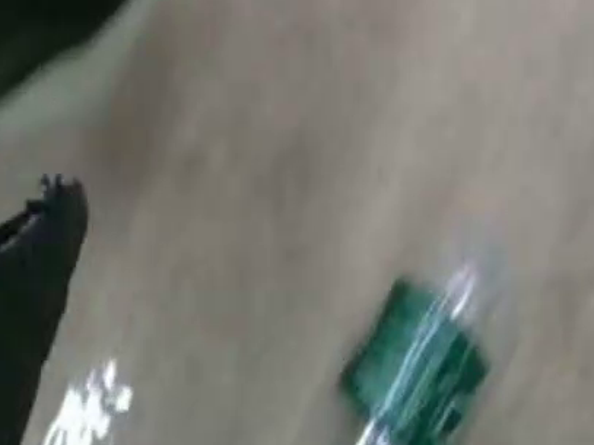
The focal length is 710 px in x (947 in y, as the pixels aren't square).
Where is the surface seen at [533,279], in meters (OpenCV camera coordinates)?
(0.135, 0.024, 0.400)

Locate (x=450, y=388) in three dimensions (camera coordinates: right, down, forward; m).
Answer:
(0.074, 0.060, 0.340)

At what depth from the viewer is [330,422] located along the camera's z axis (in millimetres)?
396

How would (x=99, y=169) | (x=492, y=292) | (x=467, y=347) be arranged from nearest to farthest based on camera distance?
1. (x=467, y=347)
2. (x=492, y=292)
3. (x=99, y=169)

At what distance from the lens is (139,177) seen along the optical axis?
18.89 inches

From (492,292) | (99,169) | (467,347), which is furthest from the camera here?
(99,169)

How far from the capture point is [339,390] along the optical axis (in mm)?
401

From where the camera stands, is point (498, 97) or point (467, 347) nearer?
point (467, 347)

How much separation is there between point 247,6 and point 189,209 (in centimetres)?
12.7

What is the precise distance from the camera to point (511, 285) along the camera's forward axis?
1.320 feet

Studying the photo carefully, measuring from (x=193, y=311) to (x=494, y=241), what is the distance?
0.18m

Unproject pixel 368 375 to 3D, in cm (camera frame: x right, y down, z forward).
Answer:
(3.5, 5.6, 34.4)

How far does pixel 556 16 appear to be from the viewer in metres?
0.46

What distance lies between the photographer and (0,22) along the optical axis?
215 mm

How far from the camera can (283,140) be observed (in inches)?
18.38

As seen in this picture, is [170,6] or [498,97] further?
[170,6]

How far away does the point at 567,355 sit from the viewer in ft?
1.25

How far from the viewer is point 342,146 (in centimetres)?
45.6

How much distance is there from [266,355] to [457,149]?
15.2 cm

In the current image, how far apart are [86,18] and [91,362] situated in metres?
0.23

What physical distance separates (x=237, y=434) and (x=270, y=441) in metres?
0.02

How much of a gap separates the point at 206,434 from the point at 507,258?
0.19 m
